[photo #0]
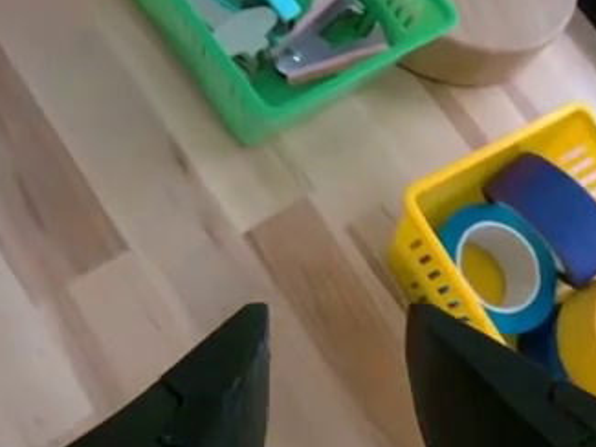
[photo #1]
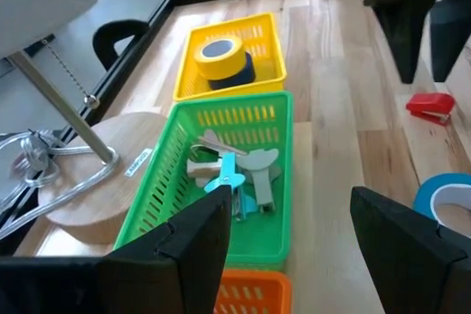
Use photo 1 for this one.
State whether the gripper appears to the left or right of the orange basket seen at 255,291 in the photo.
Right

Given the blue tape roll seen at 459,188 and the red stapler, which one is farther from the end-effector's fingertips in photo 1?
The red stapler

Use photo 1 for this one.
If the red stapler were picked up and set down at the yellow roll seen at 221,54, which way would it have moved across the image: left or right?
Left

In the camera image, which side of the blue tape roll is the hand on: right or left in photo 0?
Left

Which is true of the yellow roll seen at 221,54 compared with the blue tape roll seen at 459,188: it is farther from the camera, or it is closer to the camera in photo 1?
Farther

